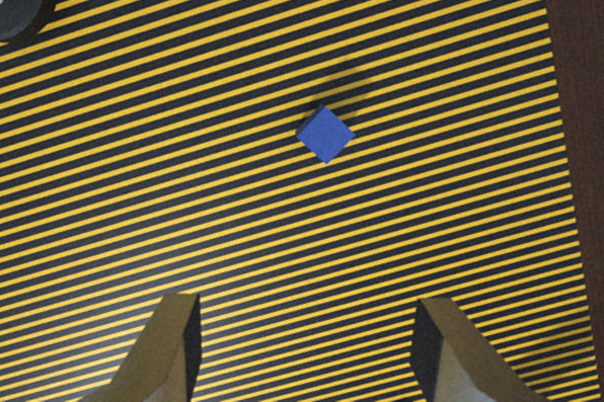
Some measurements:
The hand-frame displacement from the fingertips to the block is 1 inch right, 1 inch up and 7 inches forward.
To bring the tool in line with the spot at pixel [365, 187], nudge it right.
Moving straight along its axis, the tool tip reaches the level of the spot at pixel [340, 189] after 8 inches.
